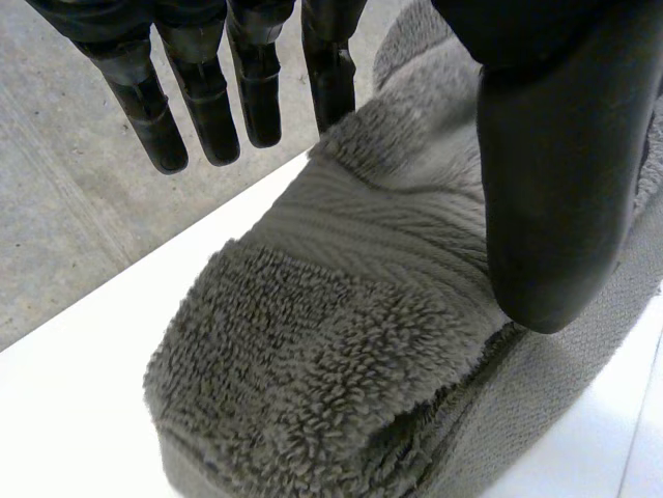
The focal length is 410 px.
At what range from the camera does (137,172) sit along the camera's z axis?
531mm

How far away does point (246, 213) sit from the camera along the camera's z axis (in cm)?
51.5

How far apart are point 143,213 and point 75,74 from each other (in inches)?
7.09

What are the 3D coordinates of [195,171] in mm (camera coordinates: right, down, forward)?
(-197, -116, 582)

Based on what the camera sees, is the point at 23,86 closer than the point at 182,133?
Yes

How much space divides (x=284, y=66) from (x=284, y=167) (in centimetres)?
17.6

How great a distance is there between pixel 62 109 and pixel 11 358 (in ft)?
0.933

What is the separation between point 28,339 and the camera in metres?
0.436

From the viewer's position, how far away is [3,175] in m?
0.440

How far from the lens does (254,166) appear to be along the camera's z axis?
2.114ft

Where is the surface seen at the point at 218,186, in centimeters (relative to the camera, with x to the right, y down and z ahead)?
(-17.0, -9.9, 60.5)

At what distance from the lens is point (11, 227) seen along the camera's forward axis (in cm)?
44.5

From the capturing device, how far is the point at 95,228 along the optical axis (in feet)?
1.637

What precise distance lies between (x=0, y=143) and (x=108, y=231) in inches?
5.53

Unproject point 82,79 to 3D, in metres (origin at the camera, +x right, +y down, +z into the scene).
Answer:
(-0.303, -0.210, 0.488)

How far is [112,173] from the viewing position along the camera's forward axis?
51.1 cm

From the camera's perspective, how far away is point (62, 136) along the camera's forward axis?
47.6 cm

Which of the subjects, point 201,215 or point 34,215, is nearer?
point 34,215

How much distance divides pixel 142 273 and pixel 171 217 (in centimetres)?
11.3

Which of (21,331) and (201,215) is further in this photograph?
(201,215)

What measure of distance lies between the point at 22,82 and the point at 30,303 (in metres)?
0.248
